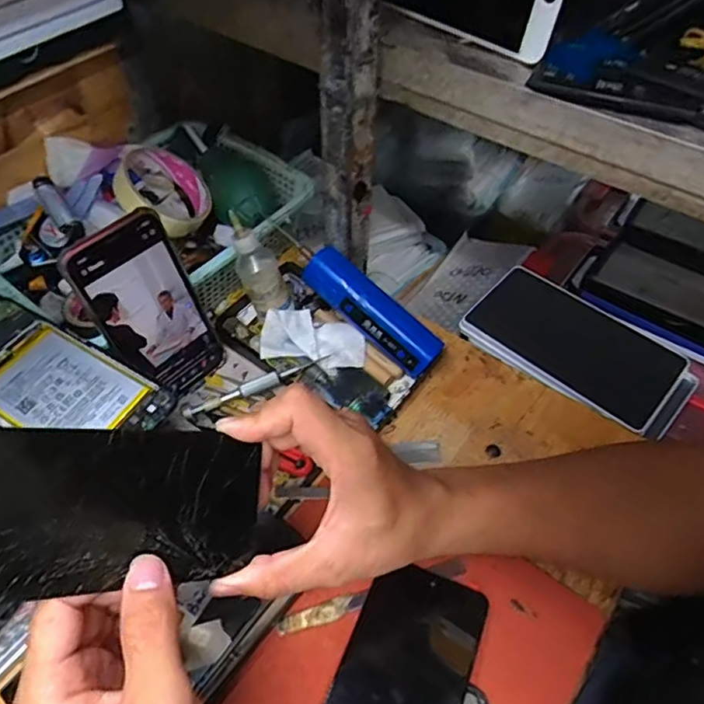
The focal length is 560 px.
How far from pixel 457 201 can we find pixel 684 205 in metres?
0.458

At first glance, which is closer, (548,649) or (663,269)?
(548,649)

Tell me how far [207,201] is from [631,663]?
1.750 feet

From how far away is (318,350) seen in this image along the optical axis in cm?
47.5

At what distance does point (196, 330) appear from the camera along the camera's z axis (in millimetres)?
447

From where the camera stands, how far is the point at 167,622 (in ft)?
0.767

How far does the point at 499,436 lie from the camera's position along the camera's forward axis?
0.446 metres

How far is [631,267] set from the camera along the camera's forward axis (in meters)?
0.565

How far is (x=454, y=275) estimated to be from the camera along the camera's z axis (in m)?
0.629

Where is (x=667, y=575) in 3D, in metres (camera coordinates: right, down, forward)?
(0.185, 0.131, 0.337)

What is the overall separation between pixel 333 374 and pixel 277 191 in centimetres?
20.4

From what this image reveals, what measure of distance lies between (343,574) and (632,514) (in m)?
0.175

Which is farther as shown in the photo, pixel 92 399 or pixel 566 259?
pixel 566 259

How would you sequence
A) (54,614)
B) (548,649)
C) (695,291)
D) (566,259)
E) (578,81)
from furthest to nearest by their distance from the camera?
(566,259) → (695,291) → (548,649) → (578,81) → (54,614)

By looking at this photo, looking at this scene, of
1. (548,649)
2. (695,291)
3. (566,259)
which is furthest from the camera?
(566,259)

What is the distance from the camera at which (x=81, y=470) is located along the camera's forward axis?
24.8 cm

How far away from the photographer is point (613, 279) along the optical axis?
1.783 feet

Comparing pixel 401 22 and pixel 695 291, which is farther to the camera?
pixel 695 291

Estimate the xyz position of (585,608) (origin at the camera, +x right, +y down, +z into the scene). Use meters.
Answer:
(0.150, 0.165, 0.366)

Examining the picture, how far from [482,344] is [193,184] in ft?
1.028

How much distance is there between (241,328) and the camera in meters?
0.489

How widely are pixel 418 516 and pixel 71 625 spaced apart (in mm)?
175

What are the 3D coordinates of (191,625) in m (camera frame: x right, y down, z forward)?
(-0.100, 0.170, 0.345)
